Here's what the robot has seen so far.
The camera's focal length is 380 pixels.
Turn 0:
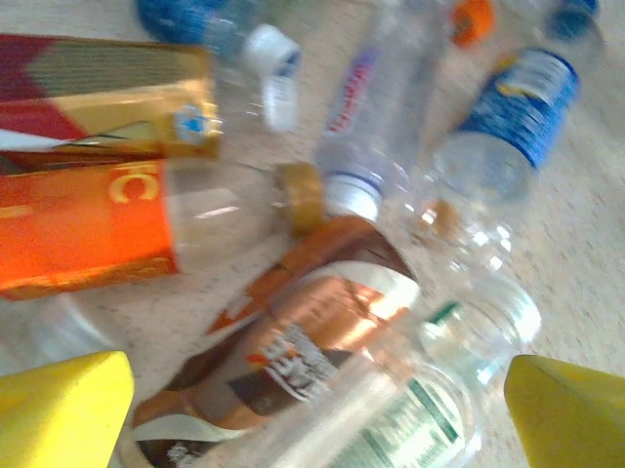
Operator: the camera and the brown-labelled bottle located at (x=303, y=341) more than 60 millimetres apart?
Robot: Yes.
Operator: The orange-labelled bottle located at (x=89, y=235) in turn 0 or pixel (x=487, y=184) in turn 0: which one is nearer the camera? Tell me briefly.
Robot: It's the orange-labelled bottle located at (x=89, y=235) in turn 0.
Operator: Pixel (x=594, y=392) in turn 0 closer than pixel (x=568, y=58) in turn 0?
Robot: Yes.
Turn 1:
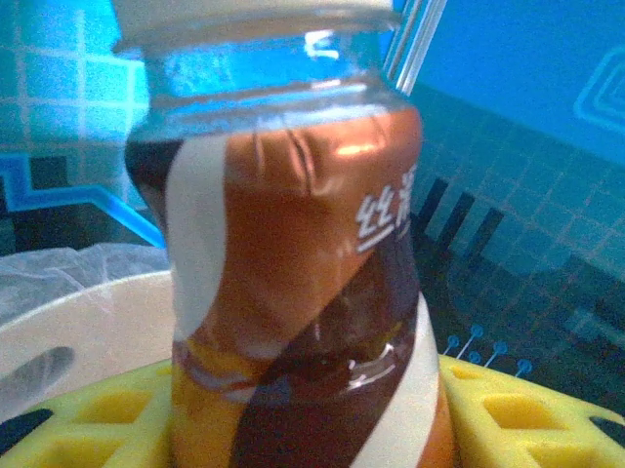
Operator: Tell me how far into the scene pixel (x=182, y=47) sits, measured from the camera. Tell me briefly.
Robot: Roughly 53 millimetres from the viewpoint.
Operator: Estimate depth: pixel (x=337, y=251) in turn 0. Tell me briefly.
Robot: The depth is 166 millimetres.
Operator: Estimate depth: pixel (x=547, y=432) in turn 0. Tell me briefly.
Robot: I'd say 77 millimetres.
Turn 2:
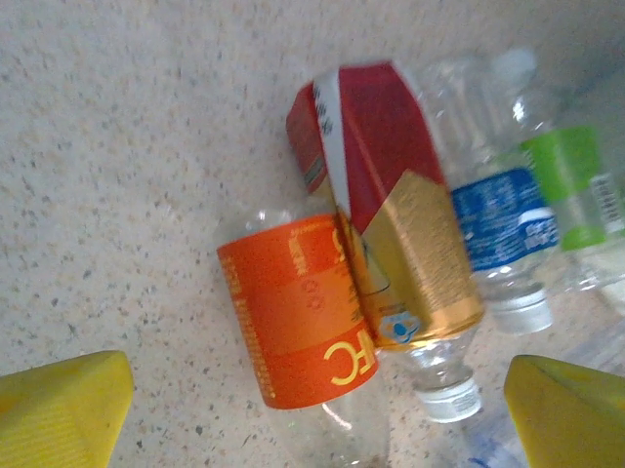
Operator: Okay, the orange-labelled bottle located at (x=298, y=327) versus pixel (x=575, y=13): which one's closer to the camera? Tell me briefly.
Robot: The orange-labelled bottle located at (x=298, y=327) sits closer.
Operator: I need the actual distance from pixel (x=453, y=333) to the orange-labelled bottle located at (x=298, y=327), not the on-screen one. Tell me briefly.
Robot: roughly 72 millimetres
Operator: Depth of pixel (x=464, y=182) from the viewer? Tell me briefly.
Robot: 206 millimetres from the camera.
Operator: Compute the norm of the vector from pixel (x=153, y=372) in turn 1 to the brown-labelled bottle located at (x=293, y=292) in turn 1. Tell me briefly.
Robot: Straight line: 44 millimetres.
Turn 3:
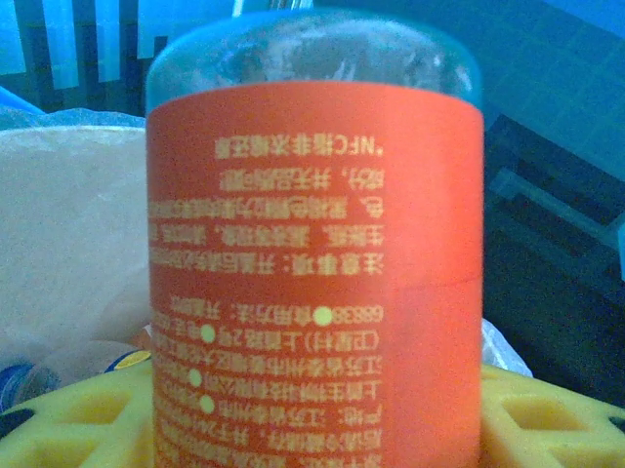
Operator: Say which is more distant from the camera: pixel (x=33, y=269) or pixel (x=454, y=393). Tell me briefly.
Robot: It's pixel (x=33, y=269).
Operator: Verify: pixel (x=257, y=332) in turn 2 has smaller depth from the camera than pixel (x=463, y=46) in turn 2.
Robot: Yes.
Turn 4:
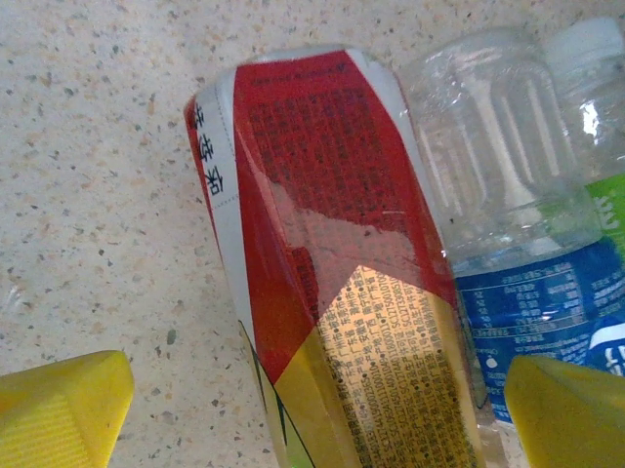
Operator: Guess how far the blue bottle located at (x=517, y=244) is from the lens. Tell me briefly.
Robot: It's 113 millimetres away.
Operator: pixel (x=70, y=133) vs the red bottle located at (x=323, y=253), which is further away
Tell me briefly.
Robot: Pixel (x=70, y=133) is further.
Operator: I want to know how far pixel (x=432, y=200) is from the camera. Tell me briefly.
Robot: Around 109 millimetres.
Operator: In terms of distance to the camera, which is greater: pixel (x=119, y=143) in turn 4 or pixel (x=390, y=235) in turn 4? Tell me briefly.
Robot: I think pixel (x=119, y=143) in turn 4.
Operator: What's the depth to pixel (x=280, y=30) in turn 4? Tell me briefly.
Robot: 172 millimetres from the camera.
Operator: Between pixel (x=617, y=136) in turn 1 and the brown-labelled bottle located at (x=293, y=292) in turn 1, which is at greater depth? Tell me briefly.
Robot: Pixel (x=617, y=136) in turn 1, by depth.
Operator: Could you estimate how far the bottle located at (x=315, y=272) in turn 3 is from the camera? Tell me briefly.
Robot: Its depth is about 48 millimetres.
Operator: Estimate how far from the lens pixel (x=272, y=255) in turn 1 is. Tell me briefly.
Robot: It's 52 millimetres away.
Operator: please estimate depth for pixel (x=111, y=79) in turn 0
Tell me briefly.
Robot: It's 172 millimetres away.
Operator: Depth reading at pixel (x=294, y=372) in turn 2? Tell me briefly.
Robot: 157 millimetres from the camera.
